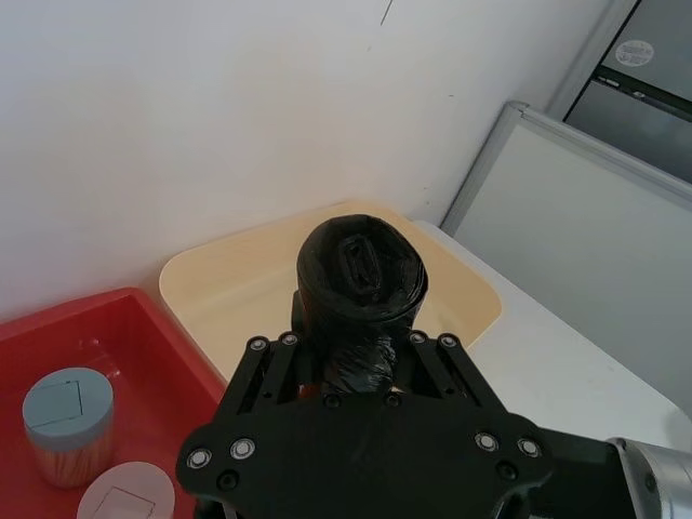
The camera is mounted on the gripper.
Input: Which is farther from the spot the photo was taken from, the spot at pixel [125, 285] or the spot at pixel [550, 22]?
Output: The spot at pixel [550, 22]
Input: Can you tell how far the spot at pixel [604, 356] is from the camera? [millimeters]
Output: Approximately 623 mm
Input: Estimate the distance that separates the spot at pixel [550, 22] and the spot at pixel [604, 103]. [millimeters]
Output: Approximately 314 mm
